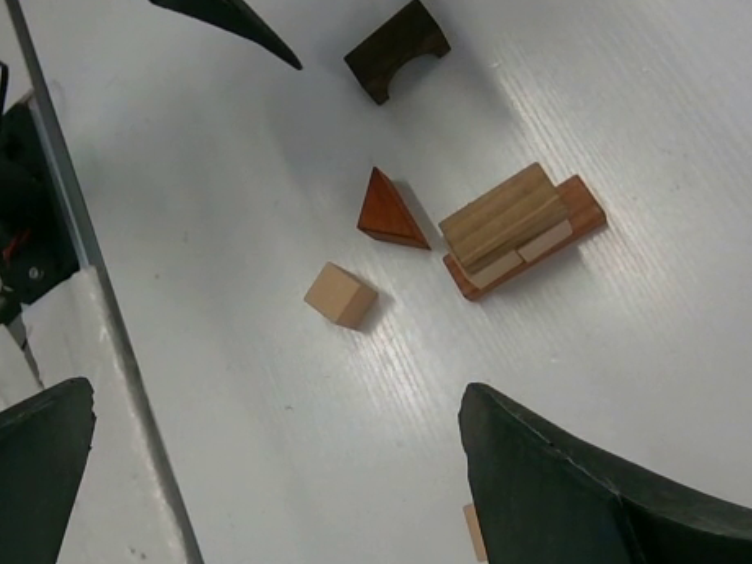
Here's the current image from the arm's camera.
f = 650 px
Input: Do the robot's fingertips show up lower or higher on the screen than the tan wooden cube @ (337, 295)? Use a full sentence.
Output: In the frame, the robot's fingertips appear lower than the tan wooden cube @ (337, 295).
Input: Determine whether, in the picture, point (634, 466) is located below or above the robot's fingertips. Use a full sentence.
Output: In the picture, point (634, 466) is below the robot's fingertips.
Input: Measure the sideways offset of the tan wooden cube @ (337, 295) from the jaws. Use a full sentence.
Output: The arm's lateral step to align the jaws with the tan wooden cube @ (337, 295) is 2.9cm to the right.
